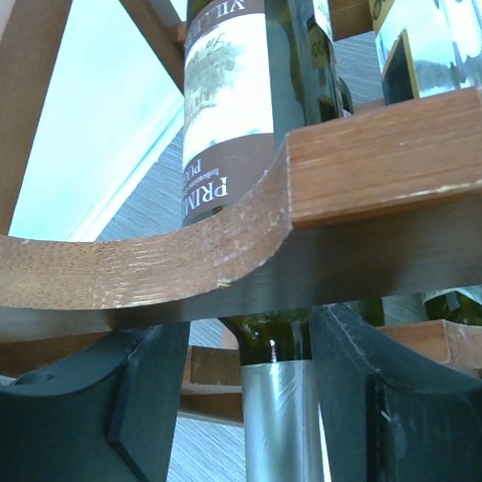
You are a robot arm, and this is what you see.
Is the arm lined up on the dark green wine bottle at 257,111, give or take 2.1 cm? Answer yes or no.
no
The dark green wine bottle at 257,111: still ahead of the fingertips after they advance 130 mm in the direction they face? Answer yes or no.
no
